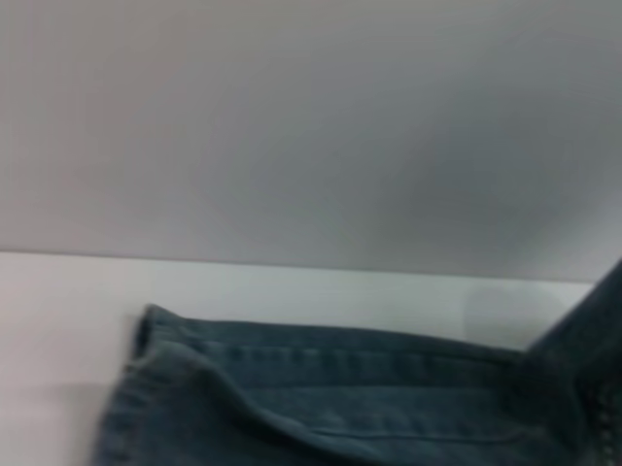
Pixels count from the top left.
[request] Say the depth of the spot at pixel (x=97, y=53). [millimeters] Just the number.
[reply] 249
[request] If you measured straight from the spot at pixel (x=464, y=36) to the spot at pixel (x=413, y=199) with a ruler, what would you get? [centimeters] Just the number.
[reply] 11.1
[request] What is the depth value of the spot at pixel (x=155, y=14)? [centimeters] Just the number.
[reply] 24.3
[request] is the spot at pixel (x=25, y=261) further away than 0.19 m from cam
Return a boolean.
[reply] True
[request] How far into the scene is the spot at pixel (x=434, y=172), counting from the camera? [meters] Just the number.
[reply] 0.360
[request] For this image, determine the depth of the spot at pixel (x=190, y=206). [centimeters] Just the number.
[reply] 32.8
